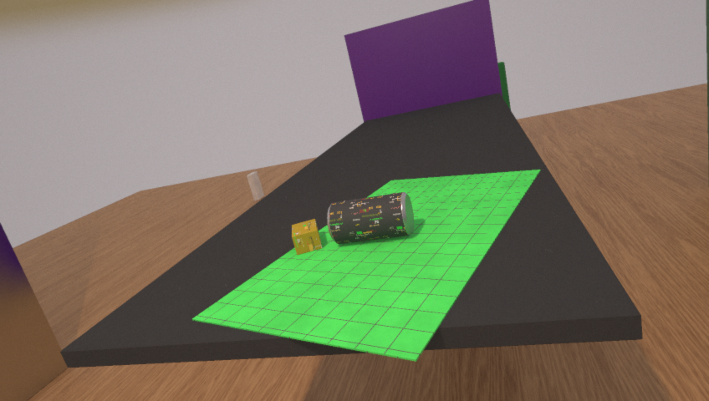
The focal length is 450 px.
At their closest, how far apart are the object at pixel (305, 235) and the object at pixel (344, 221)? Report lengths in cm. 2.4 cm
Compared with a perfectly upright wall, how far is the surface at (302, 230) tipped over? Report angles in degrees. 88°
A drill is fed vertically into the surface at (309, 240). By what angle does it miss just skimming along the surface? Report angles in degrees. 0°
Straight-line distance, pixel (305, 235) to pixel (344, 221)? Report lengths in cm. 7.4 cm
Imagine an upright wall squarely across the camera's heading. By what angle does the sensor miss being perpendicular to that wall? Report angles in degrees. 74°
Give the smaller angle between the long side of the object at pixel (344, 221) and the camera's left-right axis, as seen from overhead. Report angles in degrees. 15°
